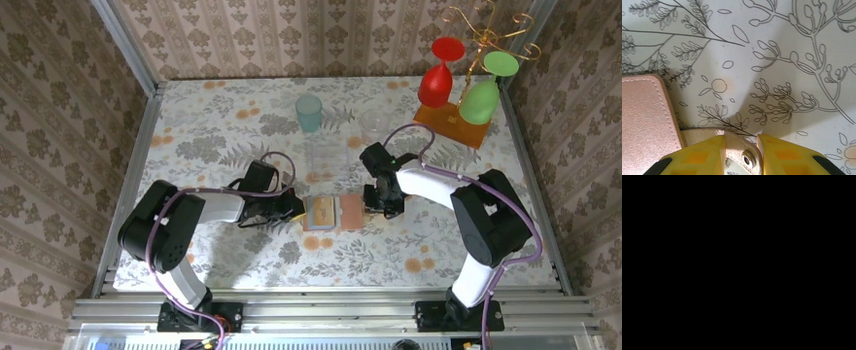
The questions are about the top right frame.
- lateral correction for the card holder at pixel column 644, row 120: left
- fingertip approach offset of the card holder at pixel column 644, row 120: 1.3 centimetres
